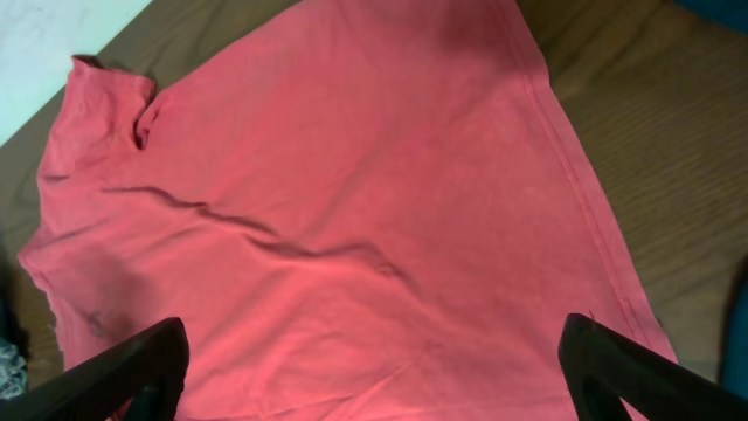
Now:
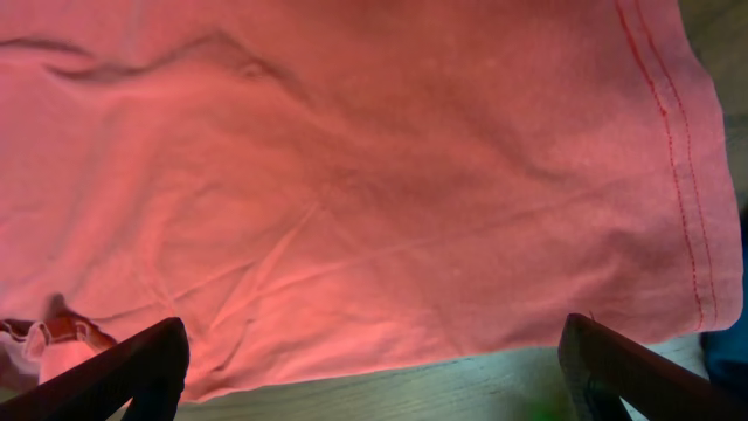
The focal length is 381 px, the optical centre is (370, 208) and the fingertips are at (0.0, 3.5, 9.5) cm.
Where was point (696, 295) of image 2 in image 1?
out of view
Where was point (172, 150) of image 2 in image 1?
[313, 304]
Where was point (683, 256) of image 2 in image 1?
out of view
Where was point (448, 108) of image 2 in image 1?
[509, 319]
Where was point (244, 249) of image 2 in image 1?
[346, 385]
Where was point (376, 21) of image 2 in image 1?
[471, 260]
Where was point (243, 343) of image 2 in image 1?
out of view
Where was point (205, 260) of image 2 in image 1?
[310, 387]
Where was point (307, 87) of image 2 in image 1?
[421, 287]
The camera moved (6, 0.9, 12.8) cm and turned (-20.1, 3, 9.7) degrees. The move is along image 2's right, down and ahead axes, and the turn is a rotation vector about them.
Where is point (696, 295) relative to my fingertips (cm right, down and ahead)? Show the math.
In image 1: out of view, so can't triangulate
Depth ≈ 17.9 cm
Right of the camera ≈ 15.5 cm
Down from the camera ≈ 4.1 cm
Offset = (right, down, depth) - fingertips = (15.5, 4.1, 17.9) - (0.0, 3.5, 9.5) = (15.5, 0.6, 8.4) cm
Would closing now pinch that exact spot? no
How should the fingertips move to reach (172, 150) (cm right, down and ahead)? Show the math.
In image 1: (313, 304)
Lens distortion: small
Corrected for the turn = (313, 304) rotated by (20.1, -3, -9.7) degrees = (300, 179)
Disparity in x = 300 - 172 = 128 px
Pixels from centre = 300 - 370 = -70 px
Depth = (focal length × move right - pixels from centre × move ahead) / disparity = (381 × 6 - (-70) × 12.8) / 128 = (2286 - (-896)) / 128 = 3182 / 128 = 24.9 cm
Right of the camera ≈ -13.1 cm
Down from the camera ≈ -3.9 cm
Offset = (right, down, depth) - fingertips = (-13.1, -3.9, 24.9) - (0.0, 3.5, 9.5) = (-13.1, -7.4, 15.4) cm
Would closing now pinch that exact spot? no
